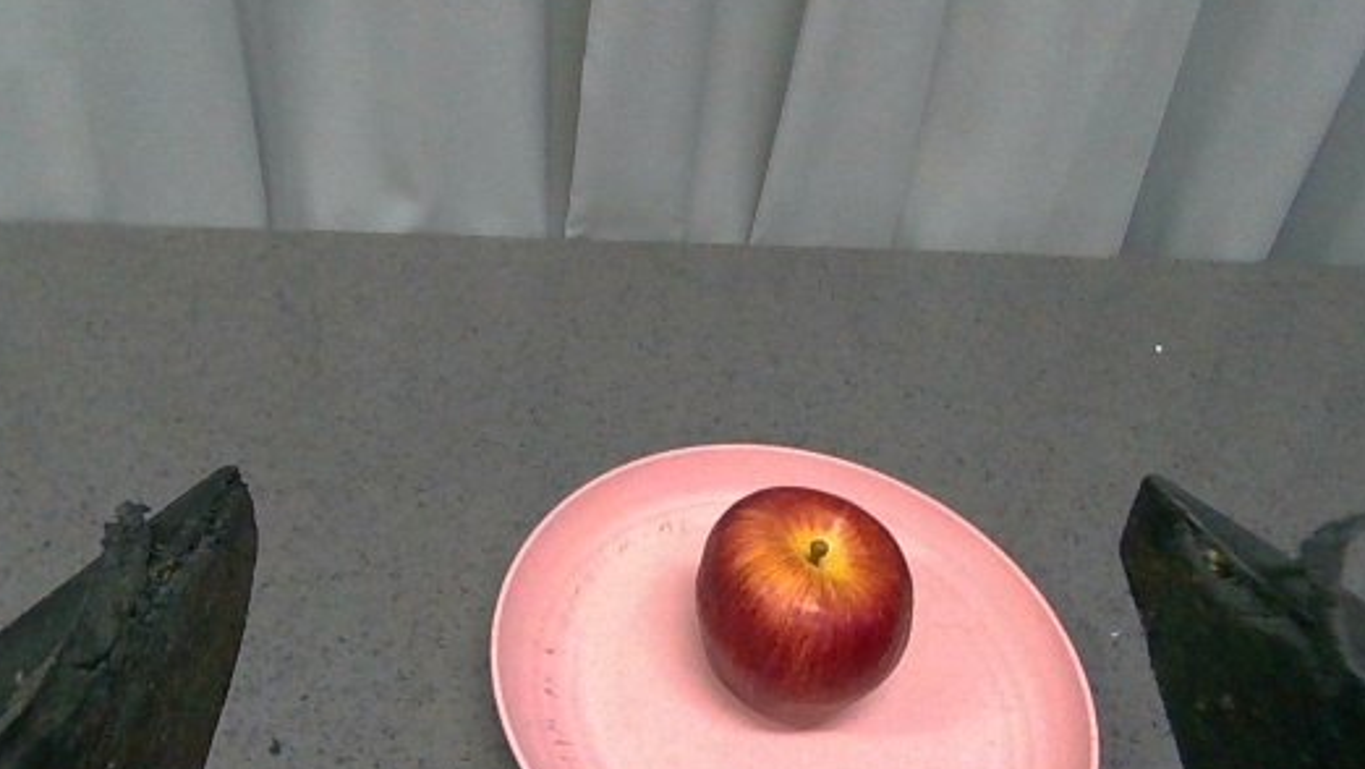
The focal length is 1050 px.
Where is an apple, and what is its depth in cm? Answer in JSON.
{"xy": [804, 576], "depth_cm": 36.4}
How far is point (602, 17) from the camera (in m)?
0.611
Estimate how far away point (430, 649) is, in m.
0.418
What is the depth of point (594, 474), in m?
0.510
